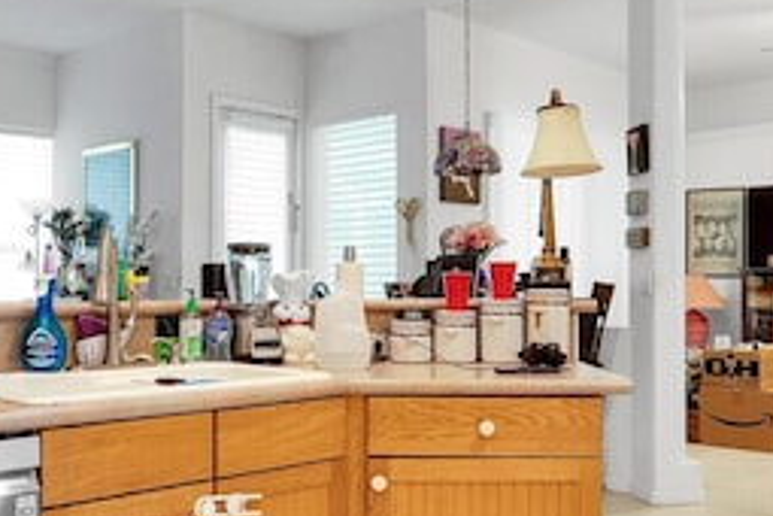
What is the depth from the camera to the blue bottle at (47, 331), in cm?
241.4
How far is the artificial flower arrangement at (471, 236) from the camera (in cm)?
361.7
